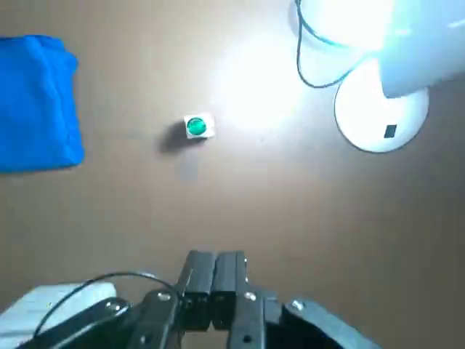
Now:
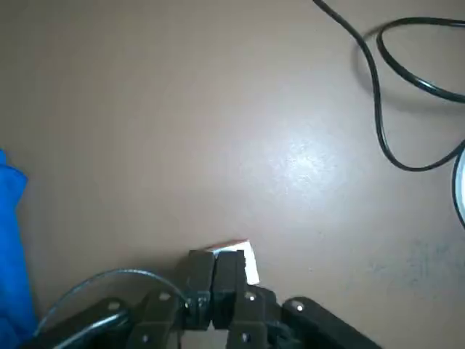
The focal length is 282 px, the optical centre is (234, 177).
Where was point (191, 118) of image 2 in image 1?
[184, 34]
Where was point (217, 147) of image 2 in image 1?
[198, 55]
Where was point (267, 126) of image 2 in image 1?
[230, 45]
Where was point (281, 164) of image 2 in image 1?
[236, 71]
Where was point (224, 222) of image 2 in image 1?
[198, 103]
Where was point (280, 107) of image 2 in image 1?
[240, 35]
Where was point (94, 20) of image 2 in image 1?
out of view
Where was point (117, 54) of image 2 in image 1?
out of view
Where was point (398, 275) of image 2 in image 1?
[296, 147]
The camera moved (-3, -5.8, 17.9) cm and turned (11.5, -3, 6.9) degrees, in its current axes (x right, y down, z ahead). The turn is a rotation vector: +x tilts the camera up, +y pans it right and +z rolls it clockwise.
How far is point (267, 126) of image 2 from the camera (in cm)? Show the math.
Same point in image 1: (230, 45)
Lens distortion: small
Without the rotation = (230, 45) rotated by (-11.5, 3, -6.9) degrees = (233, 109)
Shift in x = 233 − 267 = -34 px
Pixels from centre = 233 − 234 = -1 px
Depth = (focal length × move right − pixels from centre × move ahead) ÷ shift = (282 × (-3) − (-1) × 17.9) ÷ (-34) = (-846 − (-17.9)) ÷ (-34) = -828.1 ÷ (-34) = 24.4 cm
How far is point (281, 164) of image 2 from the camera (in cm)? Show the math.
Same point in image 1: (236, 71)
Lens distortion: small
Without the rotation = (236, 71) rotated by (-11.5, 3, -6.9) degrees = (242, 131)
Shift in x = 242 − 281 = -39 px
Pixels from centre = 242 − 234 = 8 px
Depth = (focal length × move right − pixels from centre × move ahead) ÷ shift = (282 × (-3) − 8 × 17.9) ÷ (-39) = (-846 − 143.2) ÷ (-39) = -989.2 ÷ (-39) = 25.4 cm
